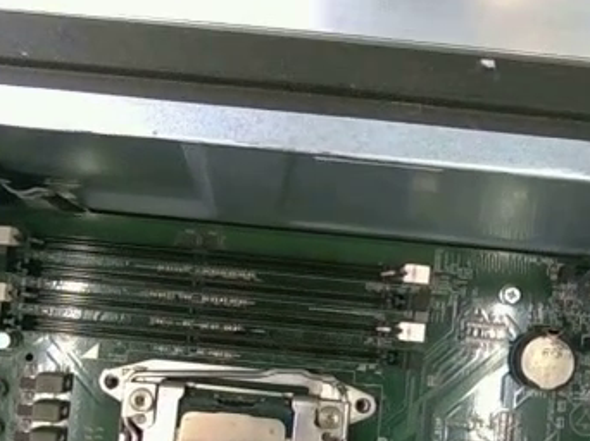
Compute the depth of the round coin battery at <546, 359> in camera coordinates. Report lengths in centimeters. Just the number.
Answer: 25.1
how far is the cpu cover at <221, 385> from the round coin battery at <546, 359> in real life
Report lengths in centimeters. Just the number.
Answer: 12.0
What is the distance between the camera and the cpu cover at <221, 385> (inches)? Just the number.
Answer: 9.9
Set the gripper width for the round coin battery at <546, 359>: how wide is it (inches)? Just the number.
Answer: 1.0
